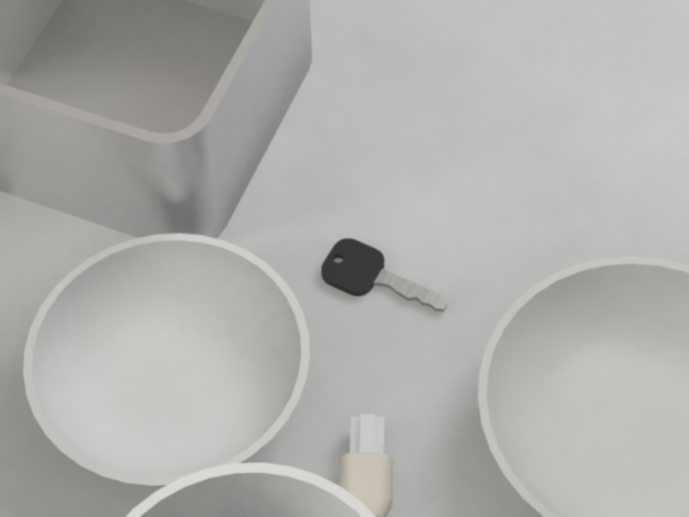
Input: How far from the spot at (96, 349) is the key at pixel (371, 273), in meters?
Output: 0.106 m
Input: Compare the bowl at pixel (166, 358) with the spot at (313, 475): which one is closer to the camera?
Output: the spot at (313, 475)
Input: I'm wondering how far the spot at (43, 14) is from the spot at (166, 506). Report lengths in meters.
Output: 0.279 m
